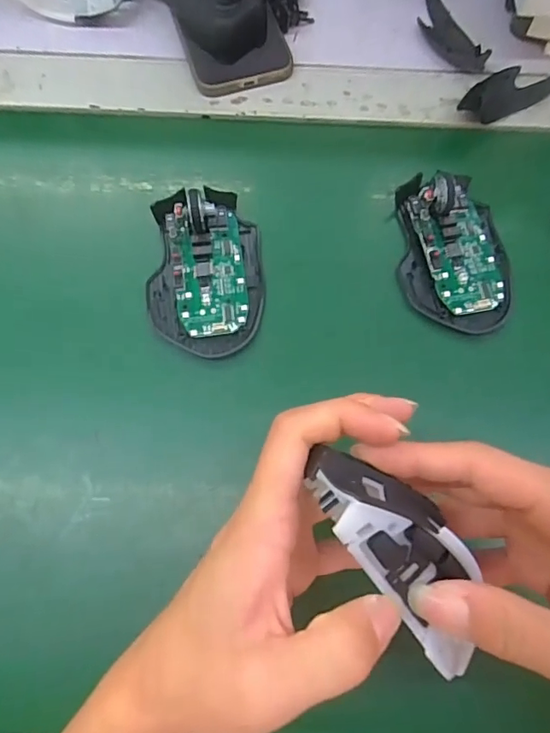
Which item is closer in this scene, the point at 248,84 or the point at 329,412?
the point at 329,412

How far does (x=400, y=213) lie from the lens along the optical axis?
0.35 m

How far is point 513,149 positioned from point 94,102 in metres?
0.33

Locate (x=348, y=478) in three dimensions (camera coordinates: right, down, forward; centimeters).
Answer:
(2.7, 4.2, 18.7)

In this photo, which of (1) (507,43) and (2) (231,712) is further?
(1) (507,43)

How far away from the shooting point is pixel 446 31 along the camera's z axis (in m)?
0.40

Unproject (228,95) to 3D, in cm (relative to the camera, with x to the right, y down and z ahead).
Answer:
(-3.5, -20.6, 38.6)

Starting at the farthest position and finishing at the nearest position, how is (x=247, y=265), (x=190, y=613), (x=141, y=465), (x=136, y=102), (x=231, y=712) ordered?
(x=136, y=102) → (x=247, y=265) → (x=141, y=465) → (x=190, y=613) → (x=231, y=712)

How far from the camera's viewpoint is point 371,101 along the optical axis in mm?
386

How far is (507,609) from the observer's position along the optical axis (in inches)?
6.77

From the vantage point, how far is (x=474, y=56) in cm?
38.8

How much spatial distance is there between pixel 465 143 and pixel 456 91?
0.04 meters

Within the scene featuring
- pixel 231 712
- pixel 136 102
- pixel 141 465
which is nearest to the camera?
pixel 231 712

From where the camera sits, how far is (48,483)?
0.30m

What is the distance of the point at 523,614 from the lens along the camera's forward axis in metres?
0.17

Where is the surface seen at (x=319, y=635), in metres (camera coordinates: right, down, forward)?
(0.014, 0.086, 0.163)

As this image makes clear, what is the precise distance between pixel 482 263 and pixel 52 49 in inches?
14.21

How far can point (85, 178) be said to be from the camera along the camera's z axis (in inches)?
14.40

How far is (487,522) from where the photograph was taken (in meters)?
0.23

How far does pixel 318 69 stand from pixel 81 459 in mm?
336

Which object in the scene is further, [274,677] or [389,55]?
[389,55]

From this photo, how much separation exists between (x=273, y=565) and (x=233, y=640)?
1.06 inches

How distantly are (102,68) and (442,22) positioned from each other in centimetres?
27.6
